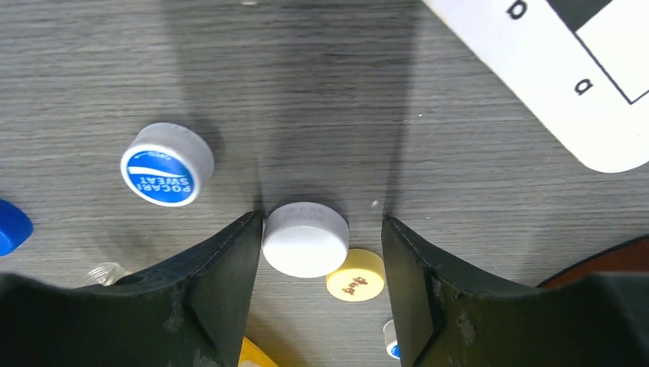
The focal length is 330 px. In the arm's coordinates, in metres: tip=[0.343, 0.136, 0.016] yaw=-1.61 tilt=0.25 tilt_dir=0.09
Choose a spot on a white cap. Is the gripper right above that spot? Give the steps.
White cap: pixel (307, 229)
Going straight down, the gripper lands at: (319, 221)
Error right in the image ~ -0.004 m
Error up in the image ~ 0.006 m, ignoring height (the point only appears below the landing spot because of the viewpoint)
Image right, in the arm's axes = (cos(yaw), sin(yaw)) = (cos(-1.61), sin(-1.61)) = (-0.039, -0.999)
Image up, in the arm's axes = (-sin(yaw), cos(yaw)) = (0.999, -0.039)
Move = error right * image right + error up * image up = -0.004 * (-0.039, -0.999) + 0.006 * (0.999, -0.039) = (0.006, 0.004) m
Target = tip + move = (0.343, 0.136) + (0.006, 0.004) = (0.349, 0.140) m
Length of the move = sqrt(0.006**2 + 0.004**2) = 0.007 m
Lined up (within 0.02 m)? 0.007 < 0.02, so yes
